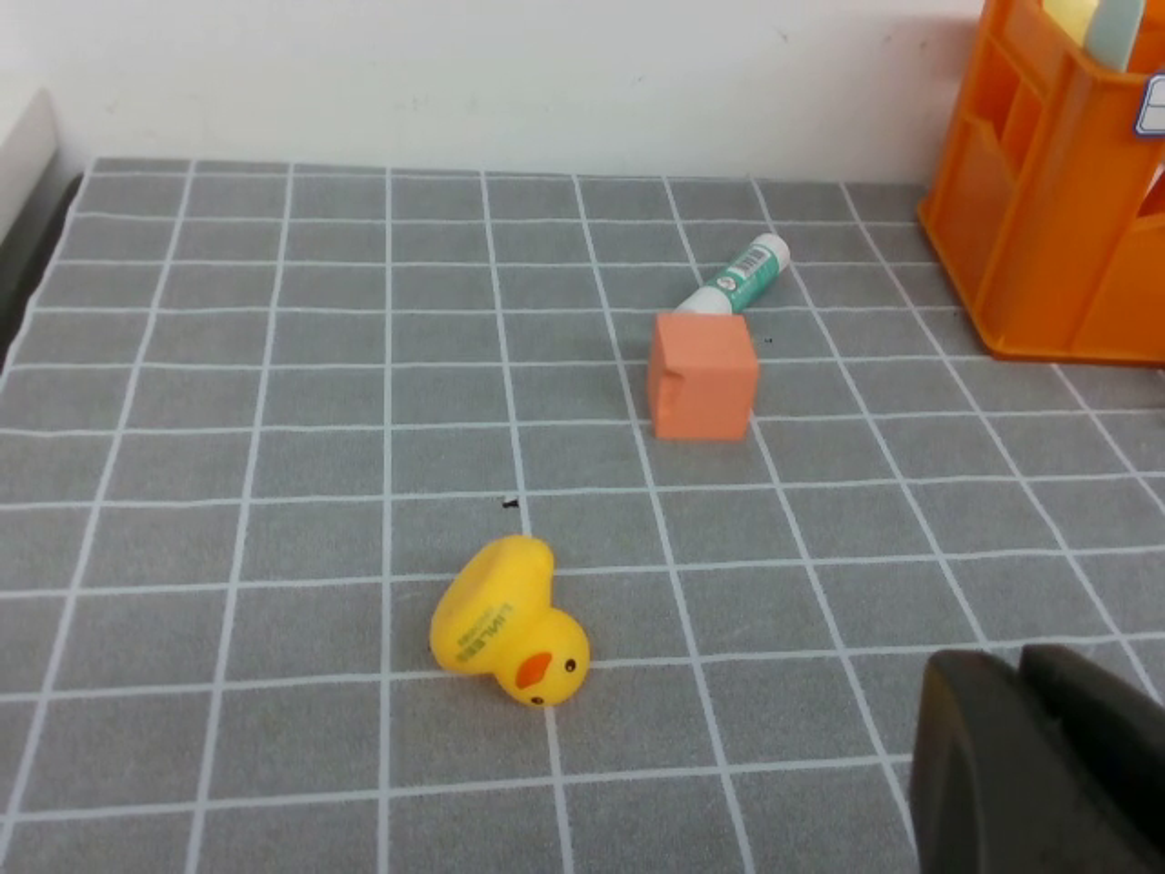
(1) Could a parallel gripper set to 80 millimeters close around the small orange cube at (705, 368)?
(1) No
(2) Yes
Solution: 2
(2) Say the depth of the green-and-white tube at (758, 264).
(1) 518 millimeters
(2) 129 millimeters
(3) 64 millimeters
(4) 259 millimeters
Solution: 1
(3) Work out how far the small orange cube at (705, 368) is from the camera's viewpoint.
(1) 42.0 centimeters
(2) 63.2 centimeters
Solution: 1
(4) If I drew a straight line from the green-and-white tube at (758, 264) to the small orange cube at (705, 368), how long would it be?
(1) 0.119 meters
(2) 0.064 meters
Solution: 1
